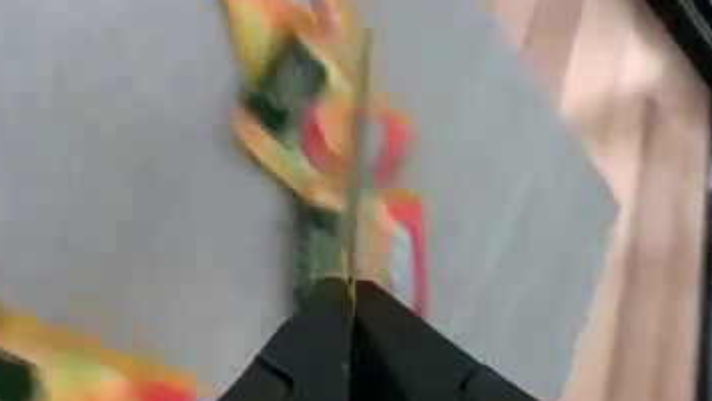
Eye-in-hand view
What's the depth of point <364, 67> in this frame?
29.4 centimetres
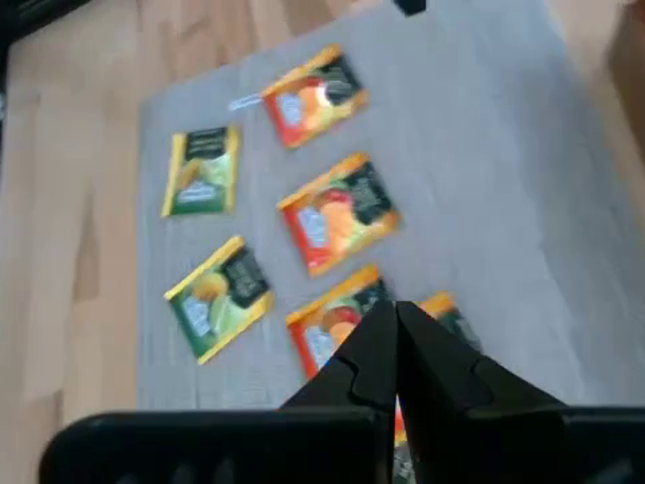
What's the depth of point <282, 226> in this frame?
32.9 centimetres
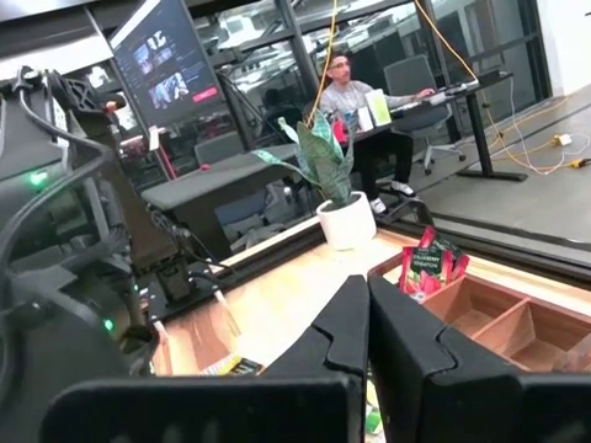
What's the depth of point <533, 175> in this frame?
276.5 centimetres
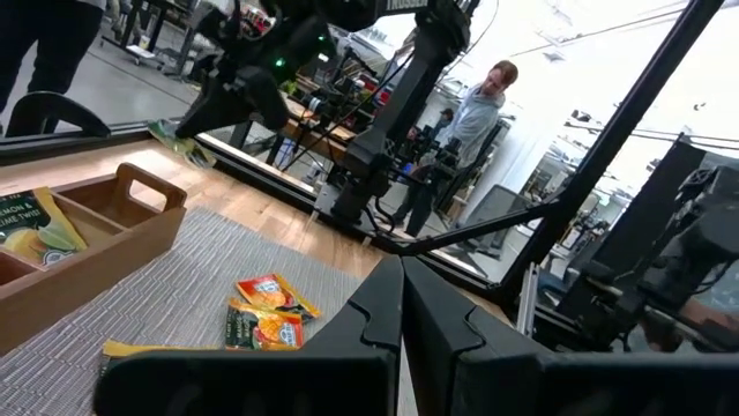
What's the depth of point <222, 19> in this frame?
36.9 centimetres
